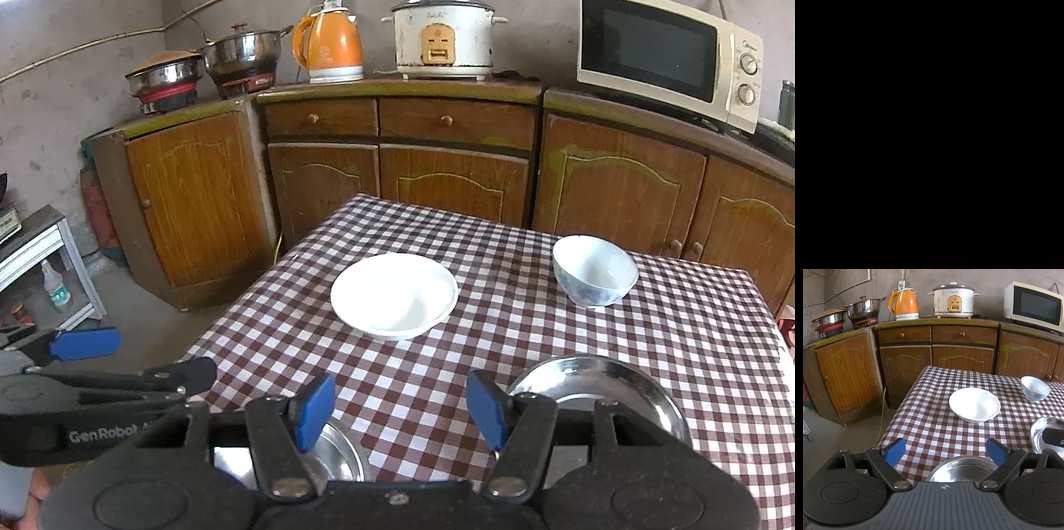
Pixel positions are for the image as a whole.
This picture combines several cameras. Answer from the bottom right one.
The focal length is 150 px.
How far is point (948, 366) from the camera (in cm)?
88.4
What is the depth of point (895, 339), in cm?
83.3
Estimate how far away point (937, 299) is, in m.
0.775
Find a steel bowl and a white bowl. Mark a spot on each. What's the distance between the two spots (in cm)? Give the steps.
Steel bowl: at (963, 472), depth ~ 29.2 cm
White bowl: at (974, 405), depth ~ 47.9 cm
Difference in the image plane ~ 15.3 cm
Depth difference = 47.9 - 29.2 = 18.7 cm
Distance = sqrt(difference in the image plane**2 + depth difference**2) = sqrt(15.3**2 + 18.7**2) = 24.2 cm
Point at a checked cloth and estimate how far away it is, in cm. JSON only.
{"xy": [927, 421], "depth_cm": 43.2}
